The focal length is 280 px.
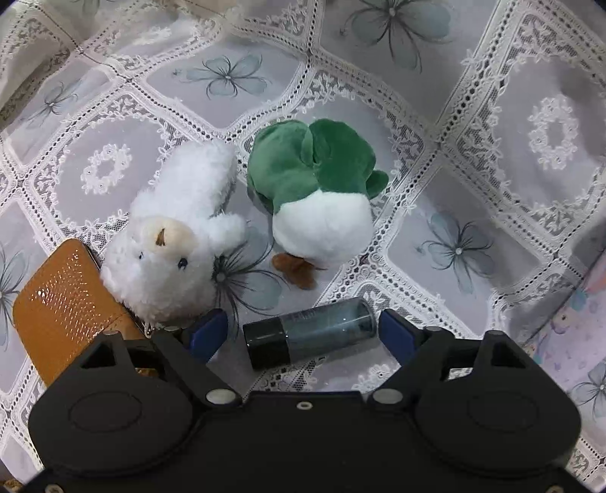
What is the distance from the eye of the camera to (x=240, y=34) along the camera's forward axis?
203mm

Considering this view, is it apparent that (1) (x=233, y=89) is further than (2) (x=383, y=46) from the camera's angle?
Yes

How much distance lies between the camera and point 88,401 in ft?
0.15

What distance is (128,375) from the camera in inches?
2.31

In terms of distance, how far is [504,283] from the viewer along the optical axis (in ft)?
0.60

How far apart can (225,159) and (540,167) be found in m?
0.19

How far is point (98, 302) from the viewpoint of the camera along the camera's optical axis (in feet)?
0.38

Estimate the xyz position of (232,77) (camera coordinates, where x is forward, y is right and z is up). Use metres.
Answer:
(0.206, -0.063, 0.146)

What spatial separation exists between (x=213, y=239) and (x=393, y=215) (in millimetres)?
125

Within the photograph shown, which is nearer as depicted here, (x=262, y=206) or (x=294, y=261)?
(x=294, y=261)

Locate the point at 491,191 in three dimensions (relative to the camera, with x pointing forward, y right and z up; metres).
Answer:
(0.145, 0.115, 0.034)

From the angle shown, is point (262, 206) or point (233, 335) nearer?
point (233, 335)

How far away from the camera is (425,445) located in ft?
0.14

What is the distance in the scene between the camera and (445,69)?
11.5 cm

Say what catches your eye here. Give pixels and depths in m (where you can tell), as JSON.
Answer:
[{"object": "dark see-through bottle", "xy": [311, 338]}, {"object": "white fluffy plush animal", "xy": [174, 243], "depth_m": 0.114}, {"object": "lace tablecloth", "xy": [492, 159]}, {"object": "brown textured case", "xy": [64, 303]}]

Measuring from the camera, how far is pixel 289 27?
0.17 metres

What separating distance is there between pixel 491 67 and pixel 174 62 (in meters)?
0.25

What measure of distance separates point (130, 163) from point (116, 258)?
8.8cm
